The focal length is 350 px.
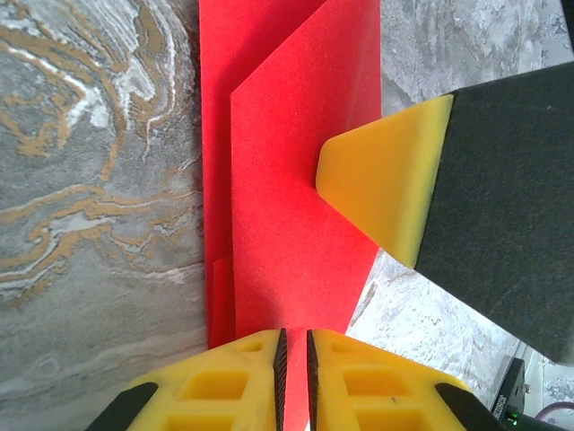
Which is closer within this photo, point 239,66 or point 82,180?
point 82,180

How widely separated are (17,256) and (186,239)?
34 mm

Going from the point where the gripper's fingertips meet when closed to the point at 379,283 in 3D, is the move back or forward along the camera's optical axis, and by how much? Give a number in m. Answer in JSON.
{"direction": "forward", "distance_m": 0.067}

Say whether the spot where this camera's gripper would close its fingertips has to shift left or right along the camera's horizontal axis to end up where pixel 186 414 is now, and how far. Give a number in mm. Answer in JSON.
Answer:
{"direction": "left", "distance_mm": 19}

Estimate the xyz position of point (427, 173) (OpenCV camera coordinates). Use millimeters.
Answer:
(27, -8, 70)

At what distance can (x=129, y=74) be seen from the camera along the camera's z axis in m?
0.074

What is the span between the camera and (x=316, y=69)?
114mm

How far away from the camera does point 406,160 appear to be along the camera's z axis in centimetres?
7.3

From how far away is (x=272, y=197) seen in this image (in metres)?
0.104

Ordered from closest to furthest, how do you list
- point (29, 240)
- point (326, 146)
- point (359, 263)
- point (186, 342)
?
1. point (29, 240)
2. point (186, 342)
3. point (326, 146)
4. point (359, 263)

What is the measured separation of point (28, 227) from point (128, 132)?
27 mm

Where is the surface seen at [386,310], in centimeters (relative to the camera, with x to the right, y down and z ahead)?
(4.5, 4.4, 16.5)

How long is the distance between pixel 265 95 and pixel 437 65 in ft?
0.470

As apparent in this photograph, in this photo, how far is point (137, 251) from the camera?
7.8 cm

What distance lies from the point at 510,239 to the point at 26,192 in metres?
0.088

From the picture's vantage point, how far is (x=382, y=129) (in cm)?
8.1

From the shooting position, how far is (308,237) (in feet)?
0.384

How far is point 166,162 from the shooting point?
0.082 m

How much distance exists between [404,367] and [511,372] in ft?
1.339

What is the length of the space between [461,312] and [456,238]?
21.2 cm

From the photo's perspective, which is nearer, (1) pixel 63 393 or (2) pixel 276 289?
(1) pixel 63 393

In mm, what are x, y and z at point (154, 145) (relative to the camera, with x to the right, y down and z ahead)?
(-31, -16, 79)

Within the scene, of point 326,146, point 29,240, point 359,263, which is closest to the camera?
point 29,240

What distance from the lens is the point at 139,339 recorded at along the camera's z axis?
79 millimetres

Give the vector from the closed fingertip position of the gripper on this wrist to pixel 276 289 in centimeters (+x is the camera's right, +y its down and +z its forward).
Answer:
(-0.6, -1.3, 1.4)

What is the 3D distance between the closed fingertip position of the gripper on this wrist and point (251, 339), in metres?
0.016

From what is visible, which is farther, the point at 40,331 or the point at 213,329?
the point at 213,329
